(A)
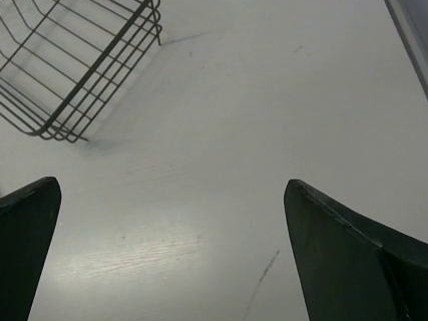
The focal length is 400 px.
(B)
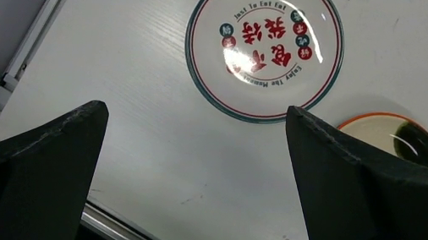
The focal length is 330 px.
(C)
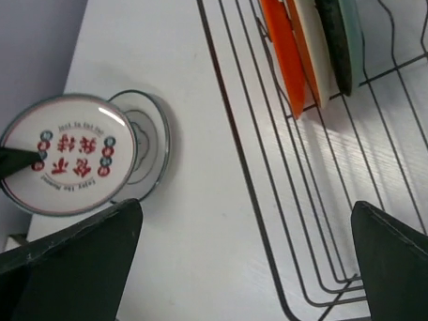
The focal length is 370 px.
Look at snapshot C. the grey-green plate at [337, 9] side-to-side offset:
right: 6.8 cm
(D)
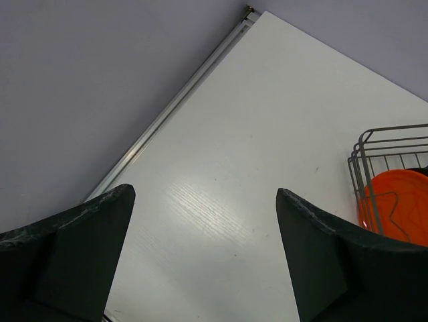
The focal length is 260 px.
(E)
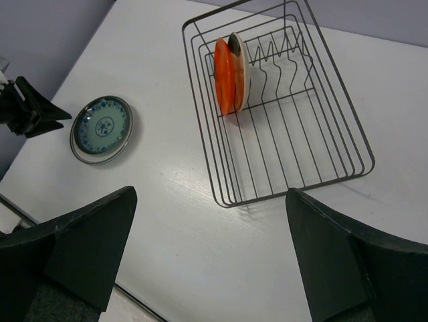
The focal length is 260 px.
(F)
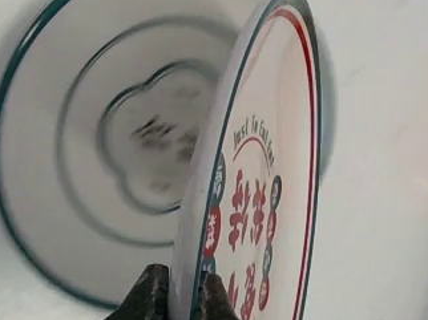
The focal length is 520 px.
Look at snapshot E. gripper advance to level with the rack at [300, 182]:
20.9 cm
